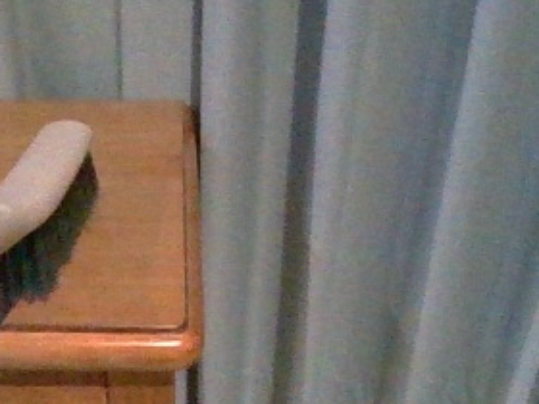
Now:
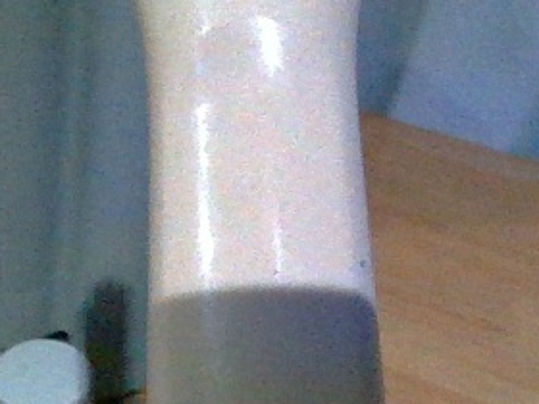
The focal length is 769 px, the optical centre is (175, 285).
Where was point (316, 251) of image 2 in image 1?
out of view
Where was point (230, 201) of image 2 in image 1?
out of view
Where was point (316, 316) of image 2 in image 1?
out of view
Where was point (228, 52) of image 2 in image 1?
out of view
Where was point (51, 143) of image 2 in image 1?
hidden
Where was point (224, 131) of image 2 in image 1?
out of view
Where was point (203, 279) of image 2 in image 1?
out of view
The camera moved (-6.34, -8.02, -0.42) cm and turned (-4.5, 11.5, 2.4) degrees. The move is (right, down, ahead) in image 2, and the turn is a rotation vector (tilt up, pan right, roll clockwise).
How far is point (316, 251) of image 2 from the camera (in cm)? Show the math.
Match in image 1: out of view, so can't triangulate
Estimated depth ≈ 7.5 cm
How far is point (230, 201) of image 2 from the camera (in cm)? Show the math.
Match in image 1: out of view, so can't triangulate
Estimated depth ≈ 7.7 cm
